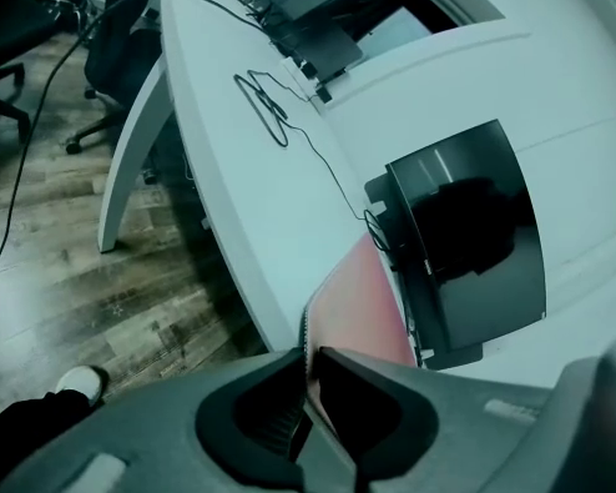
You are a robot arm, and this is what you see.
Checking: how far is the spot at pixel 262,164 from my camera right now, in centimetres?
about 14.5 cm

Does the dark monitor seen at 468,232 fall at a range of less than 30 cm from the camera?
no

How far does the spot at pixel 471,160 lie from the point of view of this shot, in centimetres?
about 38.3 cm

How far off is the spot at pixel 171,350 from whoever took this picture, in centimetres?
about 59.4 cm

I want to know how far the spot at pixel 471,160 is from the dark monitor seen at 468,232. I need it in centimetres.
about 19.8 cm

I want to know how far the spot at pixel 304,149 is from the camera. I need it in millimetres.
about 262 mm

